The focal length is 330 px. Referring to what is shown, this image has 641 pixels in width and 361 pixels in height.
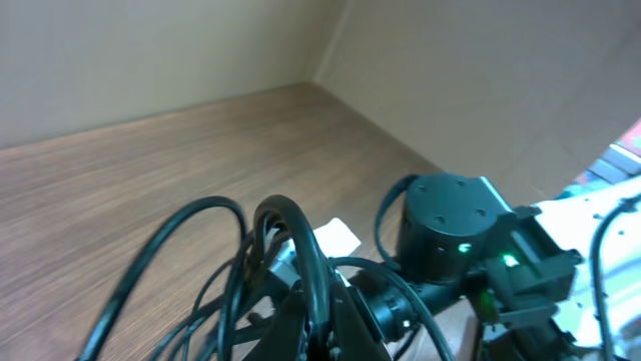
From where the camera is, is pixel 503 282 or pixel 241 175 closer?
pixel 503 282

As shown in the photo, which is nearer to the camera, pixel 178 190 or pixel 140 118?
pixel 178 190

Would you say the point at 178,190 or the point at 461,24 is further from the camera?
the point at 461,24

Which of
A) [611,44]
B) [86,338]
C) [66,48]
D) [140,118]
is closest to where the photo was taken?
[86,338]

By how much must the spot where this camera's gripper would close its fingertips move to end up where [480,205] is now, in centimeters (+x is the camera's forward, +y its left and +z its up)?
(11.8, -10.6, 1.8)

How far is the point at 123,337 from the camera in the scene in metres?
0.359

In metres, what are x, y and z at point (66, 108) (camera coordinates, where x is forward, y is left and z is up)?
(0.516, 0.408, 0.117)

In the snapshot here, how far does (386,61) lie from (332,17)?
0.205m

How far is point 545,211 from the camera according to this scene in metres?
0.268

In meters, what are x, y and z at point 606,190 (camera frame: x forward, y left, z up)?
(0.263, -0.234, -0.007)

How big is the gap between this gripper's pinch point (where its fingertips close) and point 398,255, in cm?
16.4

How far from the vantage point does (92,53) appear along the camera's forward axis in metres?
0.493

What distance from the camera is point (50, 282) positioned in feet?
1.219

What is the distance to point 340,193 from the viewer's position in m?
0.709

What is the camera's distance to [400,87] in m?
0.965

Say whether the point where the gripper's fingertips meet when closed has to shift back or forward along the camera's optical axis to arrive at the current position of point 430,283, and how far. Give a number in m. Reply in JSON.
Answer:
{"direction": "forward", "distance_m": 0.144}

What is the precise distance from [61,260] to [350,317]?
462mm

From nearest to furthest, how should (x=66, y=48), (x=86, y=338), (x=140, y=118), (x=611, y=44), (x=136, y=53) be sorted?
(x=86, y=338)
(x=66, y=48)
(x=136, y=53)
(x=140, y=118)
(x=611, y=44)

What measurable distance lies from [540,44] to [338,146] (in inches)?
21.13

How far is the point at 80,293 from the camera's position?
0.374 m

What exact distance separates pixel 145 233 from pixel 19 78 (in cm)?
26.9

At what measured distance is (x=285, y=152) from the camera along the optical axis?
0.739 metres

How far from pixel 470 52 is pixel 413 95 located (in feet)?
0.602

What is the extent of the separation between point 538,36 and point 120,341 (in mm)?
984

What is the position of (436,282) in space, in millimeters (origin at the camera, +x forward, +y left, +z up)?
(238, -85, -74)

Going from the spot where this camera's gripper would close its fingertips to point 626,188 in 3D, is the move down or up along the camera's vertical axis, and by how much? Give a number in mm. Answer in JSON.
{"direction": "up", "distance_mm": 28}

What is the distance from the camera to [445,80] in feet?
2.932
